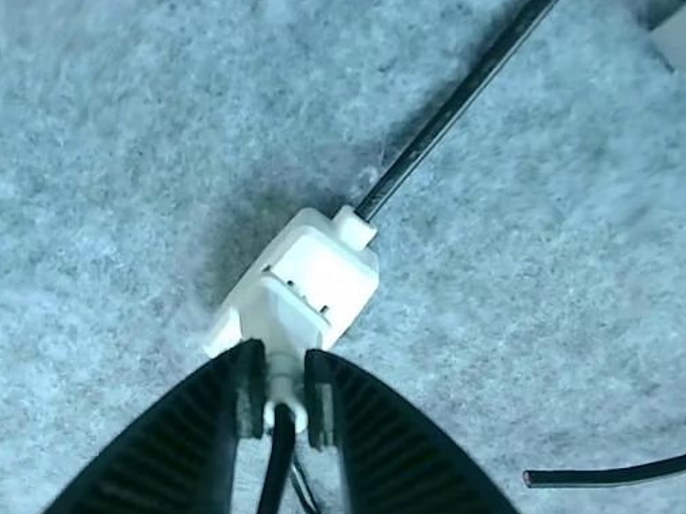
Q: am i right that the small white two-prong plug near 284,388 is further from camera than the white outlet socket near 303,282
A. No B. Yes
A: A. No
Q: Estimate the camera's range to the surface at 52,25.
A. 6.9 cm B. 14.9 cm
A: B. 14.9 cm
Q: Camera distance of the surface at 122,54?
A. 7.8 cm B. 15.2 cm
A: B. 15.2 cm
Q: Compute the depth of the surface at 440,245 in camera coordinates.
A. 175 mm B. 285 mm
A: A. 175 mm
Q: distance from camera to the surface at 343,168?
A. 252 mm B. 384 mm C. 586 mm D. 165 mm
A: D. 165 mm
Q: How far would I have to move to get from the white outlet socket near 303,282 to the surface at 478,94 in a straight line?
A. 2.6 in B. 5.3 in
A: A. 2.6 in
